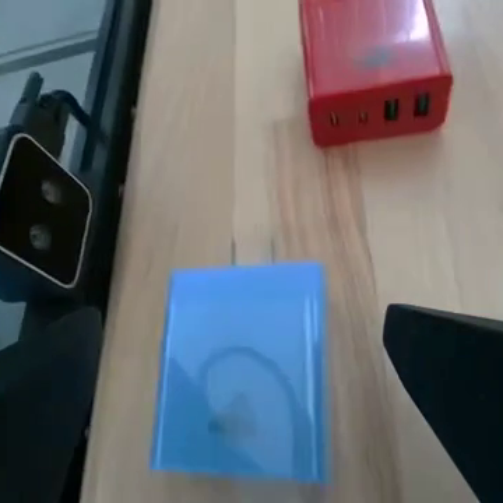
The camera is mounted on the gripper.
Query: How far is the red block at (373, 63) from the fingertips, broken down into sideways, up-down and forward-back?
[A] 0.045 metres to the right, then 0.061 metres down, then 0.066 metres forward
[B] 0.045 metres to the left, then 0.061 metres up, then 0.066 metres forward
[C] 0.045 metres to the right, then 0.061 metres up, then 0.066 metres forward
[D] 0.045 metres to the left, then 0.061 metres down, then 0.066 metres forward
Result: [C] 0.045 metres to the right, then 0.061 metres up, then 0.066 metres forward
Query: To line the tool tip up with the blue block at (248, 366), do you move up or down in the image?
[A] up
[B] down
Result: [B] down
